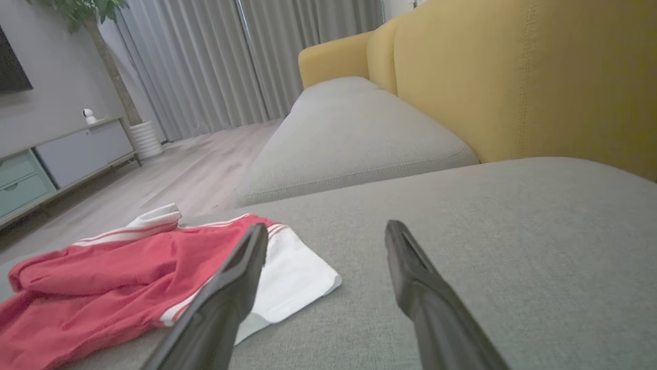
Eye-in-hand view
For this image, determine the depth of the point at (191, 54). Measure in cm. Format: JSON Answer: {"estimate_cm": 347.1}
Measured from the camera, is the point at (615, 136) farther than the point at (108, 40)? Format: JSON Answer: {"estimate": false}
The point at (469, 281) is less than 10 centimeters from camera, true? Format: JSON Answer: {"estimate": false}
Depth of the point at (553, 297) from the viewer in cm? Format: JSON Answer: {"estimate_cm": 20.0}
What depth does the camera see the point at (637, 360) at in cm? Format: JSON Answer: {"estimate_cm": 15.4}
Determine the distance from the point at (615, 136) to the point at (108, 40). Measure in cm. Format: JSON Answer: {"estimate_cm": 424.5}
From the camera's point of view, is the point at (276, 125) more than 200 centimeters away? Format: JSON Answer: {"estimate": true}
